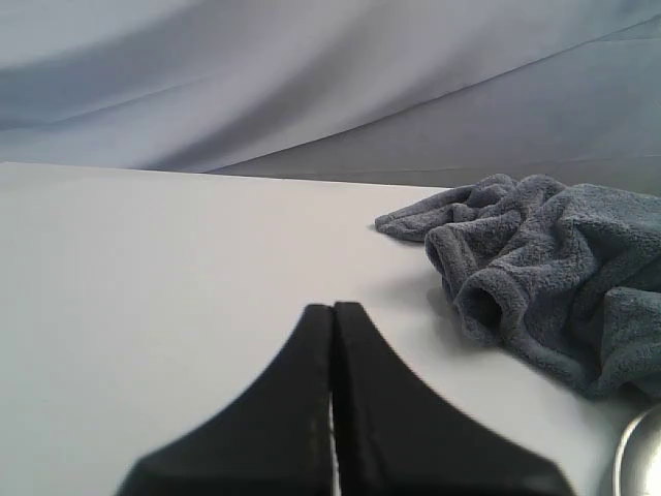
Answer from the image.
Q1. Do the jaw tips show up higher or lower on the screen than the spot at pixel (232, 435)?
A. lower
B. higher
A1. B

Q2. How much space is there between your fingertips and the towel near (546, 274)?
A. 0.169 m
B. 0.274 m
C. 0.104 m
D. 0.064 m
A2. B

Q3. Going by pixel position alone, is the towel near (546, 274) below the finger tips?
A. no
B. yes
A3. A

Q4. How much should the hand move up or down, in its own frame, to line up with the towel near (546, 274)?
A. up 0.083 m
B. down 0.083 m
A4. B

